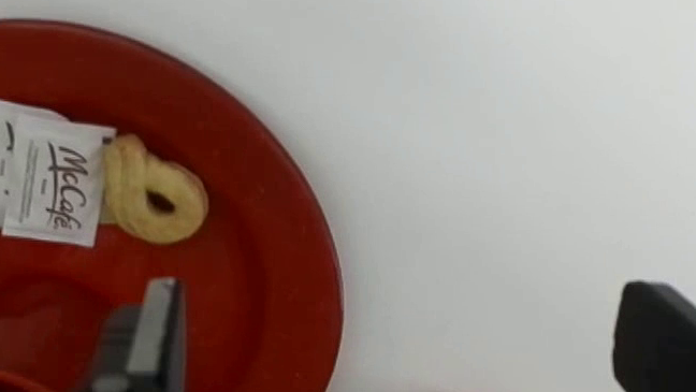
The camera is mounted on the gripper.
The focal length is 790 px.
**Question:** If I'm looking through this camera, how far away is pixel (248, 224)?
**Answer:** 35.3 centimetres

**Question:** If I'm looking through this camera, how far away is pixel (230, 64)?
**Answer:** 33.2 centimetres

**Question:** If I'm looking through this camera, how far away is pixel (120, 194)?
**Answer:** 33.7 centimetres

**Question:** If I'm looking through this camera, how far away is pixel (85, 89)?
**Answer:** 33.1 centimetres

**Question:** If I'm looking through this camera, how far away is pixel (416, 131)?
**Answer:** 34.3 centimetres

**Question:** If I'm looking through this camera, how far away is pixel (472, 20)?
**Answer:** 32.6 centimetres

